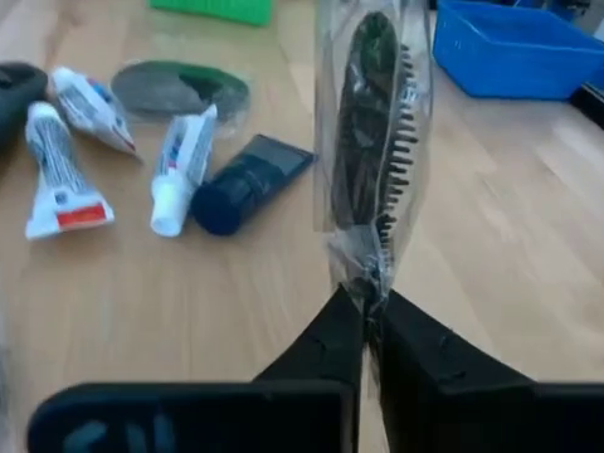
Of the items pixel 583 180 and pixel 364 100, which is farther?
pixel 583 180

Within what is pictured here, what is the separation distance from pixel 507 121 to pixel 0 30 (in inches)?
17.00

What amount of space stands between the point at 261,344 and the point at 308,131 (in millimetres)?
173

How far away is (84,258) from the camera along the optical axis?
0.196 meters

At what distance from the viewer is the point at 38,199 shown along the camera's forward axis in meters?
0.198

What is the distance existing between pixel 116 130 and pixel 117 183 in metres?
0.031

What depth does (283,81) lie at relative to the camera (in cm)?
35.0

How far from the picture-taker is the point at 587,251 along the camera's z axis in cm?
25.3

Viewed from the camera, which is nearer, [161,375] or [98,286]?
[161,375]

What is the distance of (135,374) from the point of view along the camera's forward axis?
6.37 inches

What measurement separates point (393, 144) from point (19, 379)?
0.522ft

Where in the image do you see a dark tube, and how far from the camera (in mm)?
(247, 183), 219 mm

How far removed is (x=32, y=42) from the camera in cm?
33.2

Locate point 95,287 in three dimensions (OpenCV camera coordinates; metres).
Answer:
(-0.092, 0.027, 0.186)

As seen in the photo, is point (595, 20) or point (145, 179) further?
point (595, 20)

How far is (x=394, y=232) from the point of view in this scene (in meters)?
0.093

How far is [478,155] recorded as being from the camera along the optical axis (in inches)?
12.35

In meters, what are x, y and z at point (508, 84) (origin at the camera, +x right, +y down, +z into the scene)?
(0.193, -0.132, 0.371)
